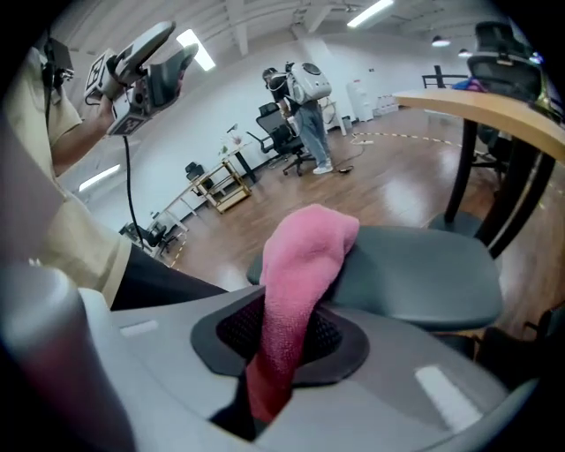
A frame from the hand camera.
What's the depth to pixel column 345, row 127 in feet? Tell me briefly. Pixel column 345, row 127 sits about 8.5 feet away.
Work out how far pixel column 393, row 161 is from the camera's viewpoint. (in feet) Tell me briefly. Roughly 3.6 feet from the viewpoint.
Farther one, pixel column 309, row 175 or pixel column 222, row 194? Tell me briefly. The more distant is pixel column 222, row 194.
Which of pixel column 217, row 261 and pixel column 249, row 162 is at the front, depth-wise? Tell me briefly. That would be pixel column 217, row 261.
